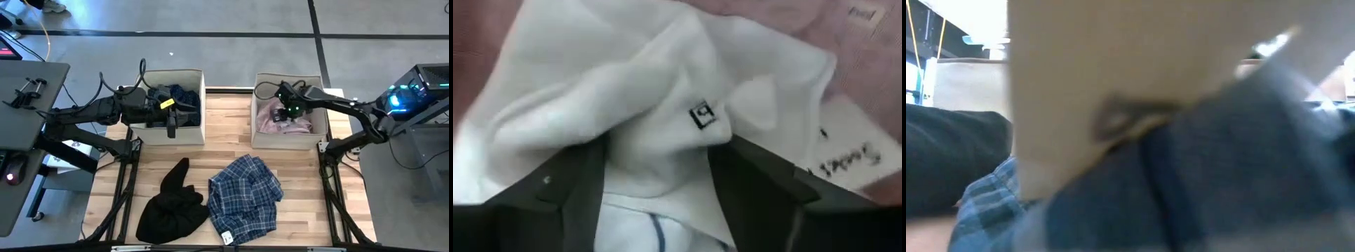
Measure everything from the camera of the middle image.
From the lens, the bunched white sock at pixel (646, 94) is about 9.0 cm away.
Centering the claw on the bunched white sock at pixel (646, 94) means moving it 0.7 cm left and 2.1 cm up.
